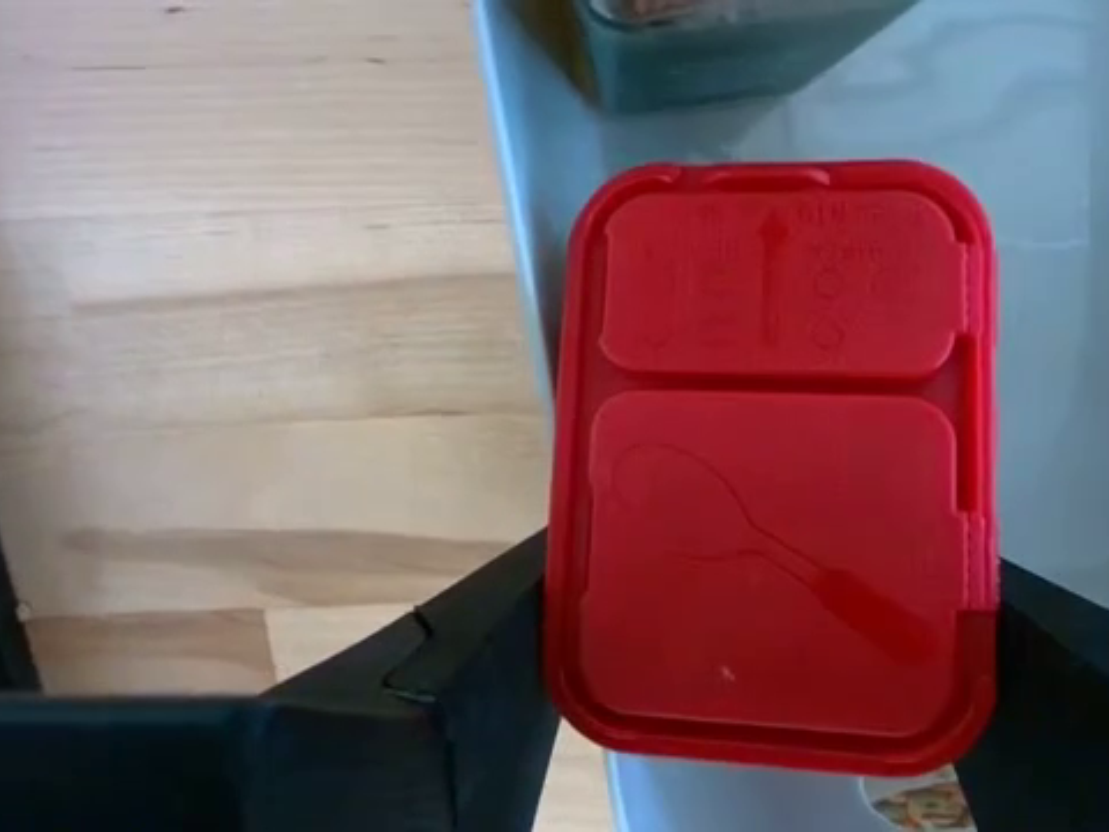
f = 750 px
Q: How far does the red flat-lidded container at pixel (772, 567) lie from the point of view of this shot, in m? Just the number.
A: 0.077
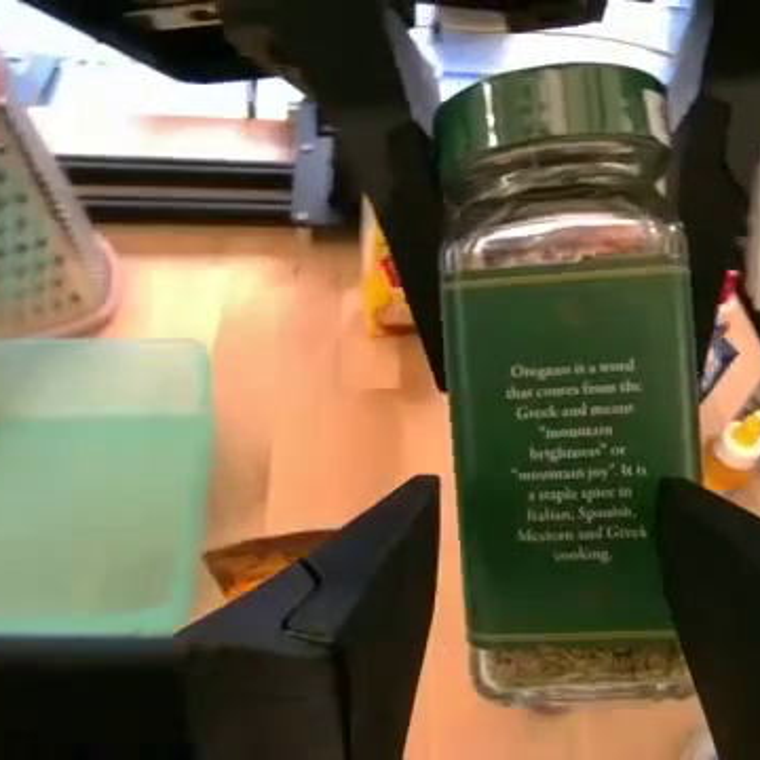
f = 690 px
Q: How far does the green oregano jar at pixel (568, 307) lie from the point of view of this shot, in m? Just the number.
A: 0.114
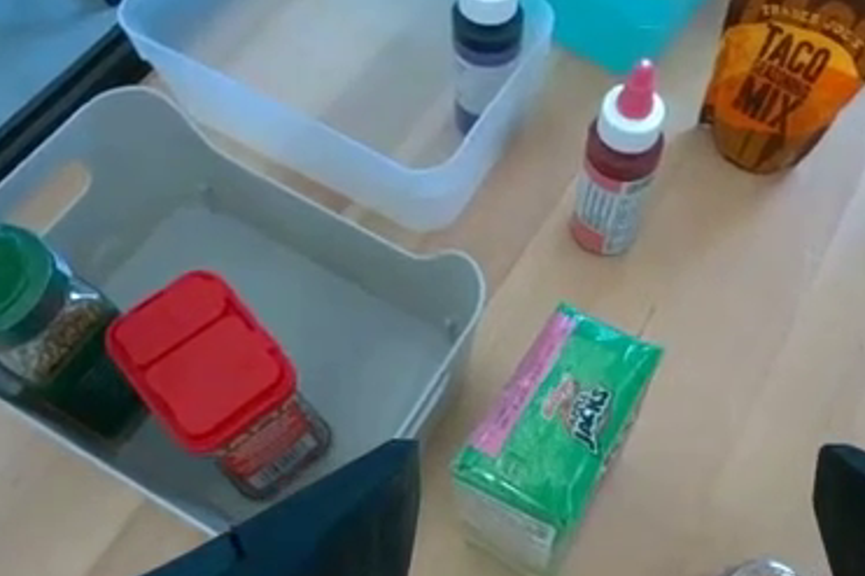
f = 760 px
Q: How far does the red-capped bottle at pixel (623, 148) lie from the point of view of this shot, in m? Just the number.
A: 0.325
